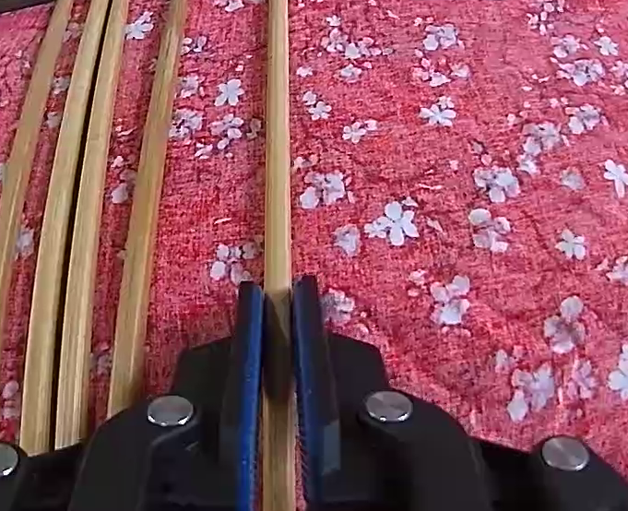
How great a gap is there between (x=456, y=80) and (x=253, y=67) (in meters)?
0.065

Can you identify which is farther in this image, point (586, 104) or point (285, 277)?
point (586, 104)

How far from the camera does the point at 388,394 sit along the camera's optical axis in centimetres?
8.7

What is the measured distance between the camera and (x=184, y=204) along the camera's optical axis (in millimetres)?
151

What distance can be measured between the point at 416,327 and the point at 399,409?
1.97 inches

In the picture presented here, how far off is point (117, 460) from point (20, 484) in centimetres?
1.4

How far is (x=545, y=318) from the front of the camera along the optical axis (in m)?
0.129

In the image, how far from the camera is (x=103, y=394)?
12.7 cm

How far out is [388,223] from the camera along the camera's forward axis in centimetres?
14.5

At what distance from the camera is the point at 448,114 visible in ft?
0.524

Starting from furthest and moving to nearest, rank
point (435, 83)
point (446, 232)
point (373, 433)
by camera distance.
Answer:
point (435, 83), point (446, 232), point (373, 433)

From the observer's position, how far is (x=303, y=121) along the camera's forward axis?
0.162 metres

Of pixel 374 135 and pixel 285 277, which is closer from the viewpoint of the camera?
pixel 285 277

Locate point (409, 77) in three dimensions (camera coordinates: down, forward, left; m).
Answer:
(-0.054, 0.169, -0.030)

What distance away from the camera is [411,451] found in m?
0.075

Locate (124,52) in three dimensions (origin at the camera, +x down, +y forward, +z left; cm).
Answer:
(-6.9, 18.1, 6.6)

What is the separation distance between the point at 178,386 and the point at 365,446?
3.3cm

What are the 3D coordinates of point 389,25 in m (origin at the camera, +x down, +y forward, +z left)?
(-0.077, 0.180, -0.026)

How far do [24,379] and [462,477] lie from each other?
0.344 ft

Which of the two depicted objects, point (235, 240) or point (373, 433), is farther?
point (235, 240)

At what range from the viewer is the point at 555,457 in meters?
0.072

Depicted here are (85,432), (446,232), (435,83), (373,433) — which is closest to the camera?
(373,433)

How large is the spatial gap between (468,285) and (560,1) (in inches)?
4.82
